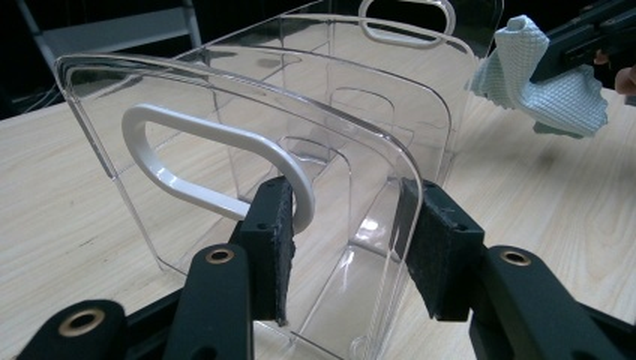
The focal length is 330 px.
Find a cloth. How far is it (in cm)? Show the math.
Location: (564, 102)
Opposite edges: (495, 51), (606, 120)
Size in the image = √((606 − 495)² + (120 − 51)²) = 131 px
Real size ≈ 10.0 cm
Distance = focal length × real size / size in the image = 330 × 10.0 / 131 = 25.2 cm
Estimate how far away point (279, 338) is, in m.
0.184
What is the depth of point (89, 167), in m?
0.303
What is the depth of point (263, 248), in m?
0.072
